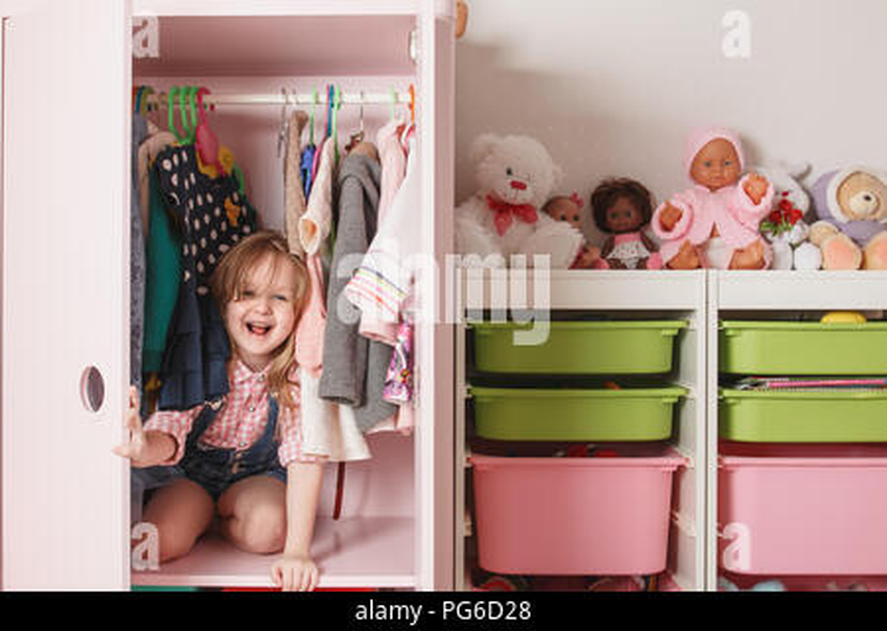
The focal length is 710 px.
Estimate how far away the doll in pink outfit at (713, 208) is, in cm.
161.1
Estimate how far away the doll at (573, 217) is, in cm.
166.3
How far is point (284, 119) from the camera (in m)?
1.417
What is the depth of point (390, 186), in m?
1.216
